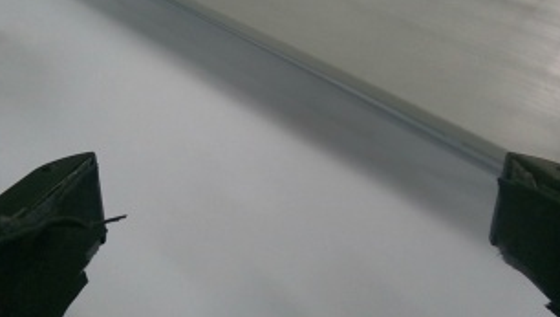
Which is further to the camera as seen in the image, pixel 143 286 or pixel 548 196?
pixel 143 286

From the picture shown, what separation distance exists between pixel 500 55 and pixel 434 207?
0.11 meters

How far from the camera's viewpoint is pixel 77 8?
1.036ft

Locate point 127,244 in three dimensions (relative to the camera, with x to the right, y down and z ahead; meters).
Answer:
(-0.075, 0.042, 0.193)

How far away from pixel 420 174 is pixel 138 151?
15.6 centimetres

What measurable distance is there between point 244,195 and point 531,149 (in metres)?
0.14

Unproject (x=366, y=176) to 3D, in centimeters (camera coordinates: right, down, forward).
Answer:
(4.5, 0.9, 21.2)

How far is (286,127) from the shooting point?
23.4 centimetres

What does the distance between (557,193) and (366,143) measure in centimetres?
14.9

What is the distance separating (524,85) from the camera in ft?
0.74

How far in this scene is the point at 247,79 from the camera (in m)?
0.26

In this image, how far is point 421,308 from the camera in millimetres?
173

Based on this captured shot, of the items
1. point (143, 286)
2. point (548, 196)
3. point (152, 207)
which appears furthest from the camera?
point (152, 207)

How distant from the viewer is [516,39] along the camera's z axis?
9.86 inches

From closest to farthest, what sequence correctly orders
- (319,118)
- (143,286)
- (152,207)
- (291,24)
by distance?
(143,286) < (152,207) < (319,118) < (291,24)

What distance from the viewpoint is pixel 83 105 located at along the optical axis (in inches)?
9.82

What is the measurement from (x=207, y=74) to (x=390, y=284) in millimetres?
170

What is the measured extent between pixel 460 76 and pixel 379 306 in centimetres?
14.0

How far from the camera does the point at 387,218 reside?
198 mm

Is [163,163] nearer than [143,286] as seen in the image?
No

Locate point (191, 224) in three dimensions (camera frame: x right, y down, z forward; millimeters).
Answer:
(-45, 33, 199)

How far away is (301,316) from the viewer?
0.566 feet

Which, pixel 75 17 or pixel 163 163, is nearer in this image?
pixel 163 163
